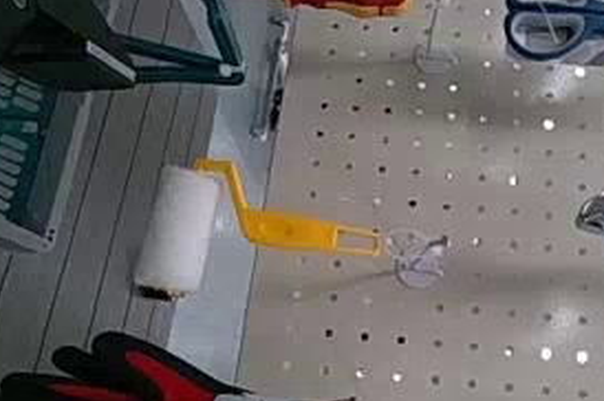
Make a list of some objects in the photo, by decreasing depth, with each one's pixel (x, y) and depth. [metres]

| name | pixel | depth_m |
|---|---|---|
| metal pegboard hook | [417, 258] | 0.389 |
| yellow handled tool | [276, 230] | 0.314 |
| yellow paint roller | [170, 265] | 0.303 |

